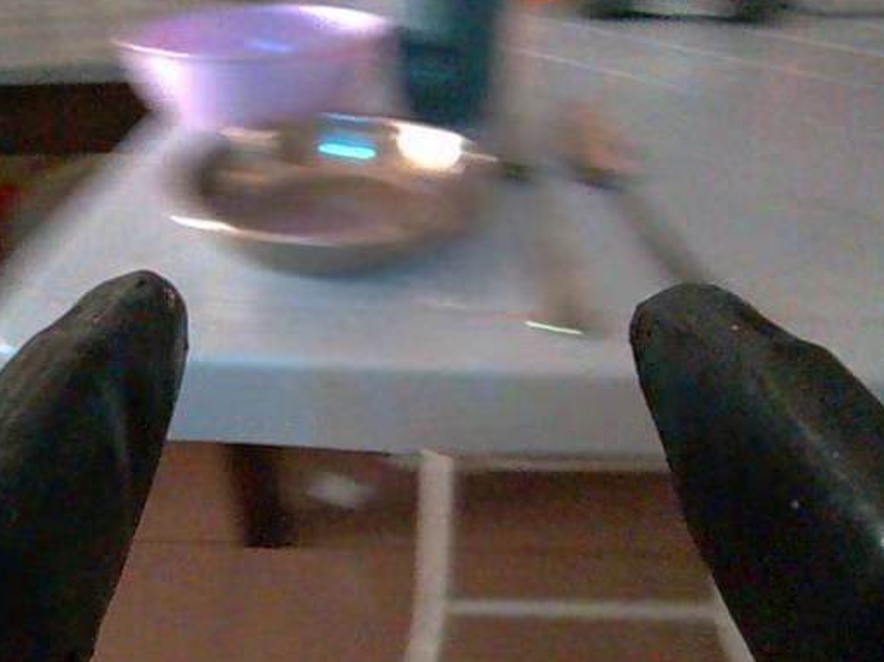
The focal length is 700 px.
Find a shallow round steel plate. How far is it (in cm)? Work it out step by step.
Position in the image: (333, 192)
Edge pixels: (185, 193), (483, 193)
Apparent size = 483 - 185 = 298 px
True size ≈ 13.7 cm
Distance = focal length · true size / apparent size = 700 · 13.7 / 298 = 32.2 cm
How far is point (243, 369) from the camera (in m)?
0.252
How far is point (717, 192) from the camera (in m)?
0.340
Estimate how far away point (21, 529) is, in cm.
5.9
